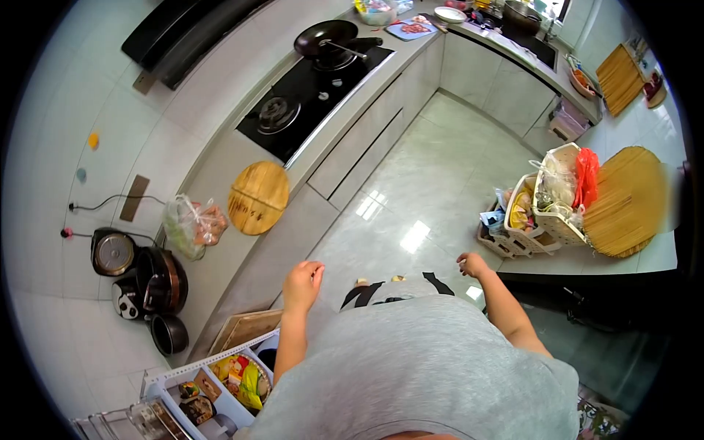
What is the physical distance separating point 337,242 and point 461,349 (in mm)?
1427

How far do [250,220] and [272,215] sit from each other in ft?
0.340

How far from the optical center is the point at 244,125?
982 mm

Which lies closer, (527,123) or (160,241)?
(160,241)

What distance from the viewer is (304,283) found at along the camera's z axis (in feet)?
1.470

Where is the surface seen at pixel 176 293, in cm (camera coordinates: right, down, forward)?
(-77.0, 33.7, 75.2)

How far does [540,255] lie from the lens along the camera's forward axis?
84.2 cm

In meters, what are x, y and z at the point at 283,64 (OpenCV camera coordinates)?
(-0.352, -0.832, 0.976)

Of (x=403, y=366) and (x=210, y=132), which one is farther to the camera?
(x=210, y=132)

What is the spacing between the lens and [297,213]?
100.1 centimetres

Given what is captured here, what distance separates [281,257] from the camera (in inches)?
44.29

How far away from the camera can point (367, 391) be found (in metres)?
0.177

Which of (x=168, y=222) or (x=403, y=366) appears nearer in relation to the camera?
(x=403, y=366)

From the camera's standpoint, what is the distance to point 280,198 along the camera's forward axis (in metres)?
0.811

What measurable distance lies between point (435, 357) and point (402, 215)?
4.475 feet

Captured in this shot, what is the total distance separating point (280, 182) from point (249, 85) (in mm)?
632

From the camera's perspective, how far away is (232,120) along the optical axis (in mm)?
973

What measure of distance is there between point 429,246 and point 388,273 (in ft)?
1.091

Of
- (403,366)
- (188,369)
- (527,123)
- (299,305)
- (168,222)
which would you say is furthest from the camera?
(527,123)

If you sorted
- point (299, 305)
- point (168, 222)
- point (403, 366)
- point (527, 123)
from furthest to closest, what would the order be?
point (527, 123) > point (168, 222) > point (299, 305) > point (403, 366)

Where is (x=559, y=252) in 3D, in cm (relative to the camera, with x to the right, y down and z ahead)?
(104.0, 16.7, 72.8)

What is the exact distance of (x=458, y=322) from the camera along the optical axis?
9.30 inches

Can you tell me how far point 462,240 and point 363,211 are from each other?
2.387 feet
